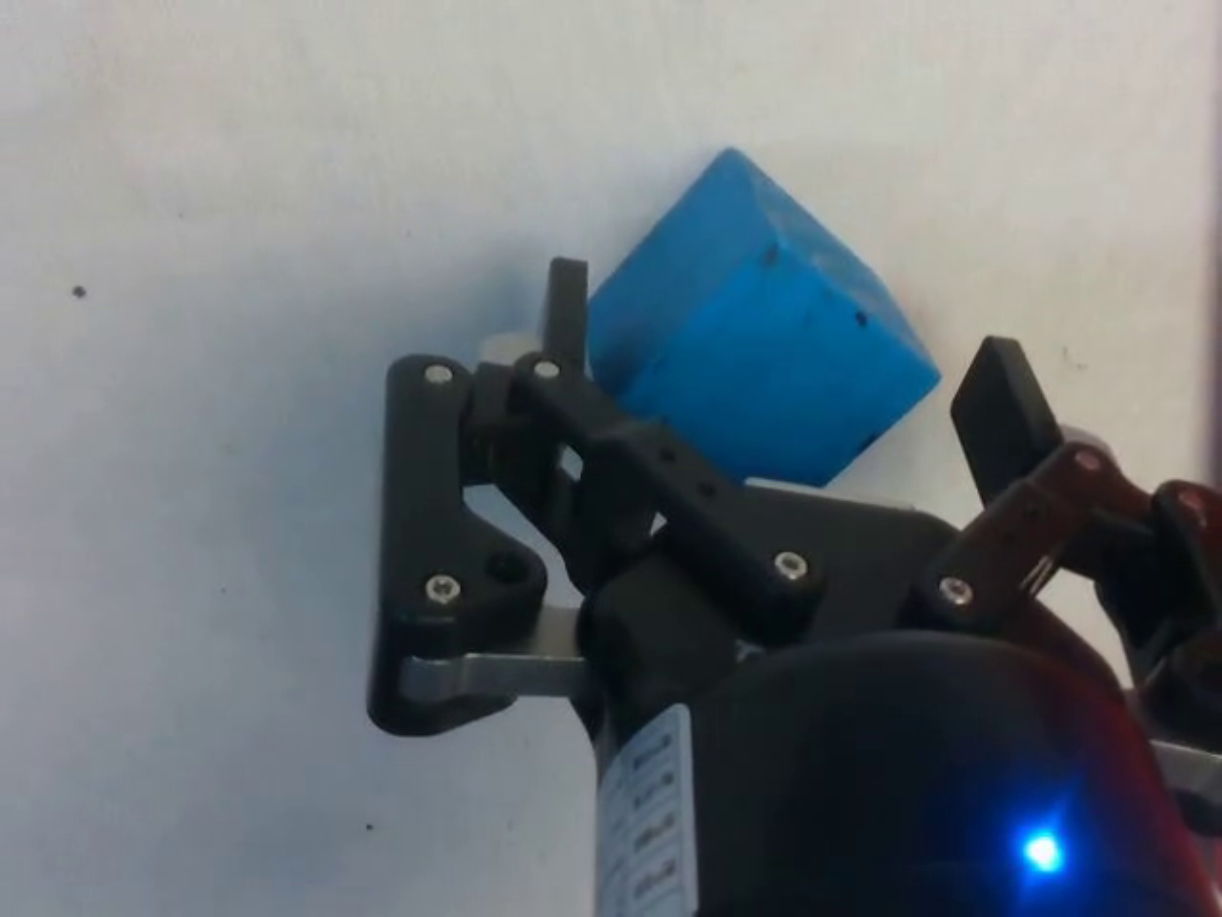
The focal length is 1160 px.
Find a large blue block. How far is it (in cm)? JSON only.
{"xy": [739, 329], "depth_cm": 22.0}
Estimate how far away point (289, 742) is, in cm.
33.9
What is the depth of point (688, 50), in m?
0.241
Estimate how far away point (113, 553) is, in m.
0.298
